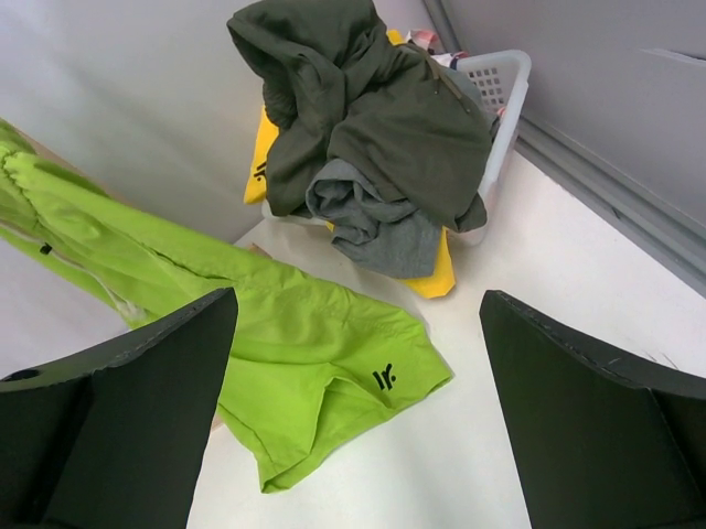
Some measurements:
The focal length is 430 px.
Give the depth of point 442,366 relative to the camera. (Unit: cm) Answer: 49.2 cm
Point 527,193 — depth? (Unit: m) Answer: 0.575 m
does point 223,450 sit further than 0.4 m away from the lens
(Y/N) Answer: Y
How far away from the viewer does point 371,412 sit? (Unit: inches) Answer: 20.1 in
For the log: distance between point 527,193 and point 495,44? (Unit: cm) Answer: 21.7 cm
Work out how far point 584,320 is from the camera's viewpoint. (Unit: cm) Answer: 45.0 cm
